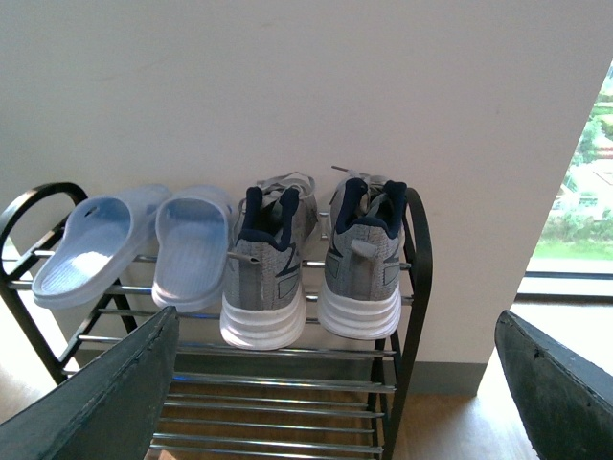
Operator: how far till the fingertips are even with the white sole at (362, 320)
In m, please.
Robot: 0.172
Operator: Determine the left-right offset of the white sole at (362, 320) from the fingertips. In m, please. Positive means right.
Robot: 0.040
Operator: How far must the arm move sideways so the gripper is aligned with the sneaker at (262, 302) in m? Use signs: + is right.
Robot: -0.044
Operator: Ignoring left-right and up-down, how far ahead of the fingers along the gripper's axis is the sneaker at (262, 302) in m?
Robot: 0.167
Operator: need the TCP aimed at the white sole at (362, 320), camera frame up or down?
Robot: down
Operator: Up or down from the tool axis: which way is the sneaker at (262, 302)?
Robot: down
